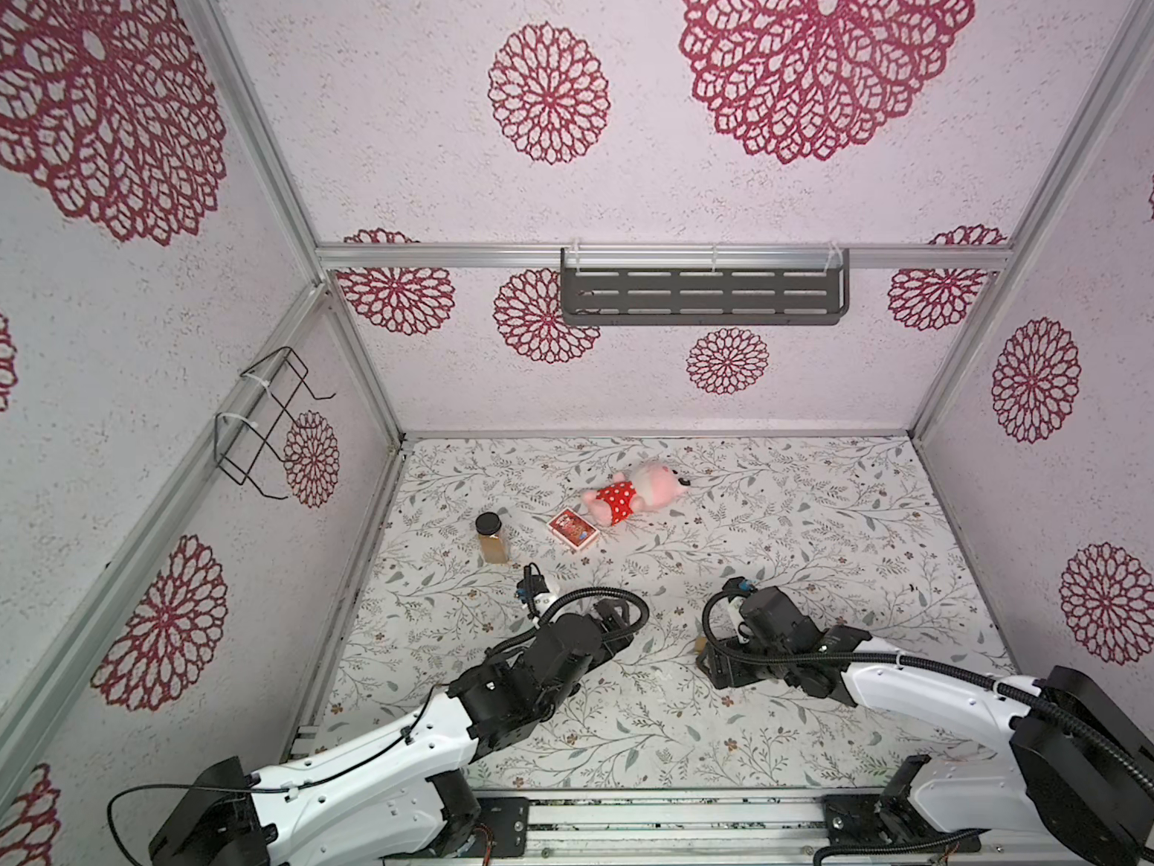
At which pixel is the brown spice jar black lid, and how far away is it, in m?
(492, 544), 0.974 m
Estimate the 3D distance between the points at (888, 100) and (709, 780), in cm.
100.6
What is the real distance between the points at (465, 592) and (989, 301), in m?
1.08
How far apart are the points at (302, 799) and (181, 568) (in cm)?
41.8
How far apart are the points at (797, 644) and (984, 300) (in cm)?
77.6
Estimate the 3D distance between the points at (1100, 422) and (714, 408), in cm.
67.3
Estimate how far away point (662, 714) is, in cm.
85.4
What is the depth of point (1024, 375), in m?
0.96
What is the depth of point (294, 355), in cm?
85.4
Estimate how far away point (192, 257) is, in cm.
70.3
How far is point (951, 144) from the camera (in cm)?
83.5
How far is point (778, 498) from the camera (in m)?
1.13
